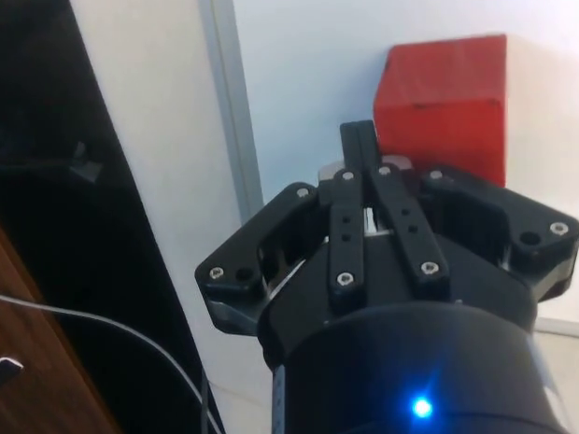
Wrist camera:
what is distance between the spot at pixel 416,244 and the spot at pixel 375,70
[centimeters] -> Around 14.5 cm.
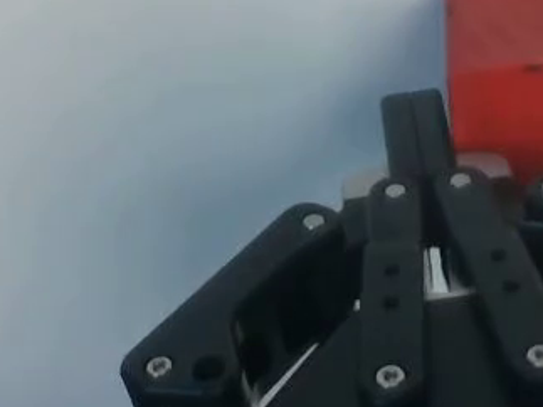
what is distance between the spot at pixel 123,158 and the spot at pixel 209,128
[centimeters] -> Around 3.0 cm.
